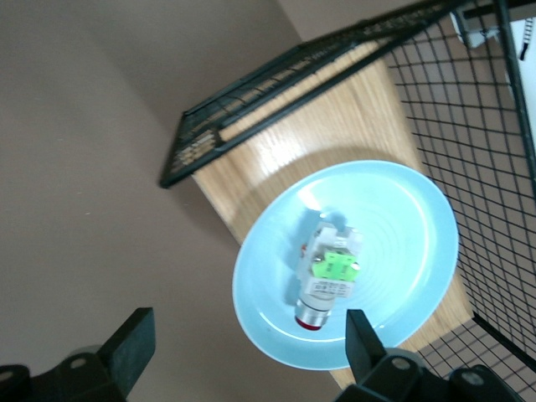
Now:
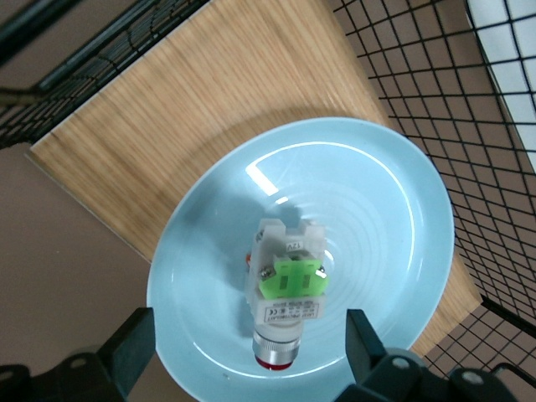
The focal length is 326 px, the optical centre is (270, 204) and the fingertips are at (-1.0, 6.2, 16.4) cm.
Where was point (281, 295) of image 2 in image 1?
[325, 276]
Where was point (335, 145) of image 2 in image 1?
[380, 177]
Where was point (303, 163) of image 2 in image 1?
[355, 188]
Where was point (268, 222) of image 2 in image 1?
[325, 225]
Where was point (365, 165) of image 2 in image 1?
[399, 195]
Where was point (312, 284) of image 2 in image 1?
[348, 272]
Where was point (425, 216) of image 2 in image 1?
[438, 240]
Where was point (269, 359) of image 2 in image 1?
[305, 320]
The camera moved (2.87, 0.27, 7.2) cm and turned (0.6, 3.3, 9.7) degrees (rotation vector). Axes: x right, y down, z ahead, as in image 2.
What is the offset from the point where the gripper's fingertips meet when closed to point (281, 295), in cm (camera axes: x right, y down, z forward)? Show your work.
In image 1: (325, 276)
Lens distortion: small
Without the rotation = (325, 276) rotated by (-0.6, -3.3, -9.7) degrees = (318, 270)
Parallax in x = 318 − 281 = 37 px
Pixels from centre = 318 − 270 = 48 px
Depth = (focal length × move right − pixels from centre × move ahead) ÷ parallax = (326 × 2.87 − 48 × 7.2) ÷ 37 = (935.62 − 345.6) ÷ 37 = 590.02 ÷ 37 = 15.9 cm
Right of the camera = (x − centre x) × depth ÷ focal length = (281 − 270) × 15.9 ÷ 326 = 0.5 cm
Down from the camera = (y − centre y) × depth ÷ focal length = (295 − 204) × 15.9 ÷ 326 = 4.4 cm
Offset = (right, down, depth) − fingertips = (0.5, 4.4, 15.9) − (-1.0, 6.2, 16.4) = (1.5, -1.8, -0.5) cm
Would closing now pinch that exact spot? maybe
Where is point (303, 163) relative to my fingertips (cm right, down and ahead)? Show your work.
In image 1: (355, 188)
Lens distortion: small
Without the rotation = (355, 188) rotated by (-0.6, -3.3, -9.7) degrees = (332, 179)
Parallax in x = 332 − 303 = 29 px
Pixels from centre = 332 − 270 = 62 px
Depth = (focal length × move right − pixels from centre × move ahead) ÷ parallax = (326 × 2.87 − 62 × 7.2) ÷ 29 = (935.62 − 446.4) ÷ 29 = 489.22 ÷ 29 = 16.9 cm
Right of the camera = (x − centre x) × depth ÷ focal length = (303 − 270) × 16.9 ÷ 326 = 1.7 cm
Down from the camera = (y − centre y) × depth ÷ focal length = (163 − 204) × 16.9 ÷ 326 = -2.1 cm
Offset = (right, down, depth) − fingertips = (1.7, -2.1, 16.9) − (-1.0, 6.2, 16.4) = (2.7, -8.3, 0.5) cm
Would closing now pinch that exact spot? no
